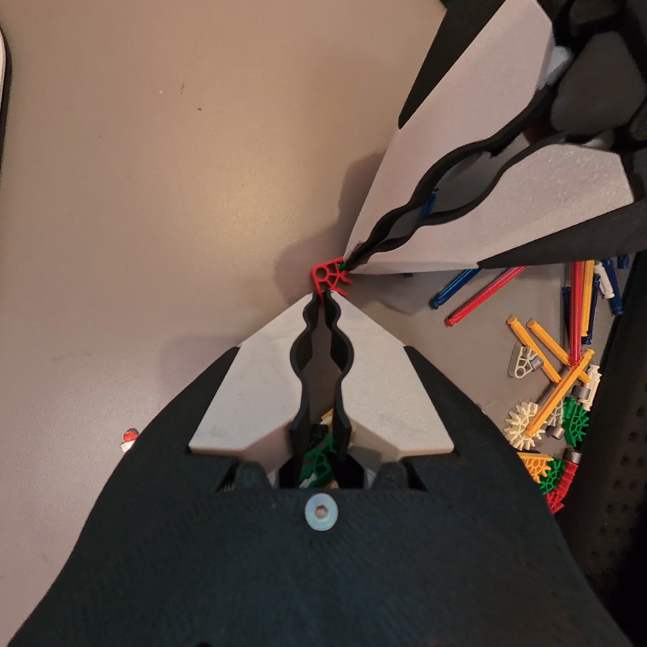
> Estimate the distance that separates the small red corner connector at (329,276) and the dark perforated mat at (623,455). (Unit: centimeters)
around 29.2 centimeters
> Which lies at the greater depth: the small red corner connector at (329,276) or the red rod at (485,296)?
the red rod
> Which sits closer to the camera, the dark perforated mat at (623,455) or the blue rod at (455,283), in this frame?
the blue rod
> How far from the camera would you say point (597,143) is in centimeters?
around 7.4 centimeters
